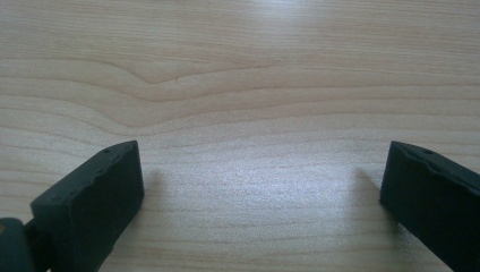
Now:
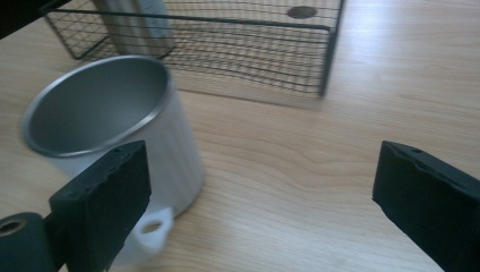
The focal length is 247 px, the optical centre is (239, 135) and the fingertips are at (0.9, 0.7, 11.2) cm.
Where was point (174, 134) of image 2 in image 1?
out of view
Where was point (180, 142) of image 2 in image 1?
out of view
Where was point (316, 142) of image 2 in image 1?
[157, 48]
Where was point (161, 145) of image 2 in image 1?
out of view
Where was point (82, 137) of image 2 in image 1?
out of view
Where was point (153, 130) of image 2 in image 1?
out of view
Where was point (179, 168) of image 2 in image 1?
out of view
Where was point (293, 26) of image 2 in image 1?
out of view
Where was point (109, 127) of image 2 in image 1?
out of view
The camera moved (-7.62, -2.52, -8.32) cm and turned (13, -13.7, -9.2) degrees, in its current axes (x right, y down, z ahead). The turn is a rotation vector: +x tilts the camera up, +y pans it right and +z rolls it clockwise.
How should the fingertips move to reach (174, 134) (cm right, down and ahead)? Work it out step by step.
In image 1: out of view, so can't triangulate
Depth ≈ 14.8 cm
Right of the camera = (x - centre x) × depth / focal length = (174 - 239) × 14.8 / 247 = -3.9 cm
Down from the camera = (y - centre y) × depth / focal length = (134 - 135) × 14.8 / 247 = -0.1 cm
Offset = (right, down, depth) - fingertips = (-3.9, -0.1, 14.8) - (0.9, 0.7, 11.2) = (-4.8, -0.8, 3.6) cm
Between the fingers? no
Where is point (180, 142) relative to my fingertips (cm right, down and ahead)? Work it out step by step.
In image 1: out of view, so can't triangulate
Depth ≈ 15.6 cm
Right of the camera = (x - centre x) × depth / focal length = (180 - 239) × 15.6 / 247 = -3.7 cm
Down from the camera = (y - centre y) × depth / focal length = (142 - 135) × 15.6 / 247 = 0.4 cm
Offset = (right, down, depth) - fingertips = (-3.7, 0.4, 15.6) - (0.9, 0.7, 11.2) = (-4.6, -0.3, 4.4) cm
Between the fingers? no
